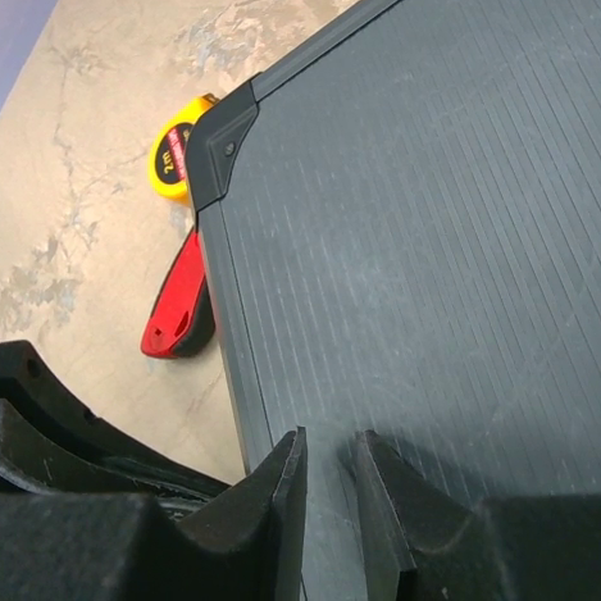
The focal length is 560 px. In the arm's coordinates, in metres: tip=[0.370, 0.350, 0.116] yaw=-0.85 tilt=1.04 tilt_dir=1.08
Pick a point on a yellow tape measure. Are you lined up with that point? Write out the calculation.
Yellow tape measure: at (167, 172)
Spot straight below the gripper: (350, 436)
Error right in the image ≈ -0.177 m
Error up in the image ≈ 0.154 m
Image right, in the arm's axes = (cos(yaw), sin(yaw)) = (cos(-0.85), sin(-0.85)) = (0.660, -0.751)
Image up, in the arm's axes = (-sin(yaw), cos(yaw)) = (0.751, 0.660)
Move = error right * image right + error up * image up = -0.177 * (0.660, -0.751) + 0.154 * (0.751, 0.660) = (-0.001, 0.235) m
Target = tip + move = (0.370, 0.350) + (-0.001, 0.235) = (0.369, 0.585) m
Distance to move = sqrt((-0.001)^2 + 0.235^2) = 0.235 m
Lined up (within 0.02 m)? 0.235 >= 0.02, so no
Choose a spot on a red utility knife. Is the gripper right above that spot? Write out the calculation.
Red utility knife: at (178, 332)
Spot straight below the gripper: (350, 436)
Error right in the image ≈ -0.161 m
Error up in the image ≈ 0.053 m
Image right, in the arm's axes = (cos(yaw), sin(yaw)) = (cos(-0.85), sin(-0.85)) = (0.660, -0.751)
Image up, in the arm's axes = (-sin(yaw), cos(yaw)) = (0.751, 0.660)
Move = error right * image right + error up * image up = -0.161 * (0.660, -0.751) + 0.053 * (0.751, 0.660) = (-0.066, 0.156) m
Target = tip + move = (0.370, 0.350) + (-0.066, 0.156) = (0.304, 0.506) m
Distance to move = sqrt((-0.066)^2 + 0.156^2) = 0.169 m
Lined up (within 0.02 m)? 0.169 >= 0.02, so no
